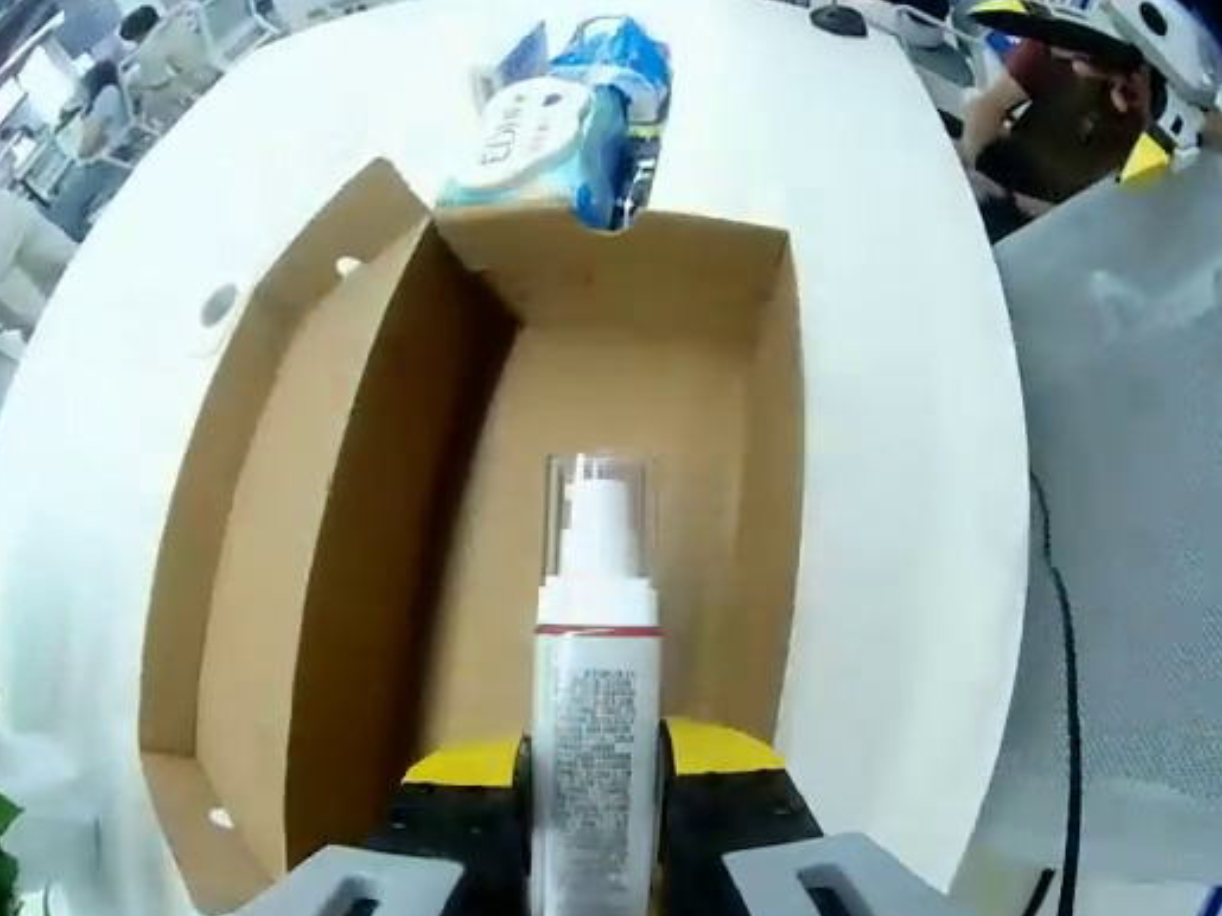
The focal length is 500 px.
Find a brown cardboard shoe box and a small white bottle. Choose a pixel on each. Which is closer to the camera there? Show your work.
Brown cardboard shoe box: pixel (345, 589), depth ≈ 17.0 cm
Small white bottle: pixel (596, 689), depth ≈ 10.3 cm
Depths: 10.3 < 17.0
Closer: small white bottle
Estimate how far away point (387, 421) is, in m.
0.18
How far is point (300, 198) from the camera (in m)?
0.33
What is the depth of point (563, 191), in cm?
22.4
